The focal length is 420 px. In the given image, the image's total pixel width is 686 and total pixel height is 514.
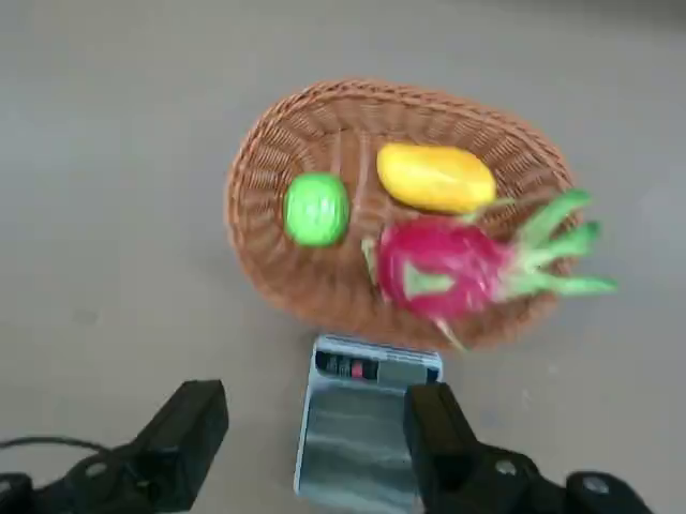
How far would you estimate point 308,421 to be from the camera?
1.532ft

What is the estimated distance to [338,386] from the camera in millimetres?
468

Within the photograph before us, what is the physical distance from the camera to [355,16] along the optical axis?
1.456 ft

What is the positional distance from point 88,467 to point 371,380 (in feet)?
1.30

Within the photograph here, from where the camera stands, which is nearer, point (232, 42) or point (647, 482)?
point (232, 42)

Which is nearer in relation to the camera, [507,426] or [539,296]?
[539,296]

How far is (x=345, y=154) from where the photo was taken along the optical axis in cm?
44.8

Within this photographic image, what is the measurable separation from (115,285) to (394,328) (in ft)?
1.08

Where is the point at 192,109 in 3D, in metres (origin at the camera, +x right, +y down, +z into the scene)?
(-0.172, -0.170, 0.460)

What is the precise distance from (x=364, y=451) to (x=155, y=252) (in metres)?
0.33

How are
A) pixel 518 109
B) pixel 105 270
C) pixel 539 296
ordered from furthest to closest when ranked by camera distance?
pixel 105 270 → pixel 518 109 → pixel 539 296

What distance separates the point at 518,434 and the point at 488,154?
12.95 inches

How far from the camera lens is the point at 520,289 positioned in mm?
352

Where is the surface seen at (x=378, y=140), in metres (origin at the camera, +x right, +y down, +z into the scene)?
(0.035, -0.129, 0.443)

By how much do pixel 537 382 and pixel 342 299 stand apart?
10.01 inches

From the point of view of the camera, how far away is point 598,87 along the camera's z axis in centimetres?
44.4

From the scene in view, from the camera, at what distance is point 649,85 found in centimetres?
44.2

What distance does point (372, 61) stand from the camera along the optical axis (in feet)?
1.47

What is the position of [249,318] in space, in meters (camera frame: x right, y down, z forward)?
(-0.114, 0.067, 0.485)

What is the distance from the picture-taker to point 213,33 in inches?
17.73

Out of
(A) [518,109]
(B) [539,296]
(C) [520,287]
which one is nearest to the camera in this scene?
(C) [520,287]

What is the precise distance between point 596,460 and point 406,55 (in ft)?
1.71

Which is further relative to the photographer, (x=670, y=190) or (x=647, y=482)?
(x=647, y=482)
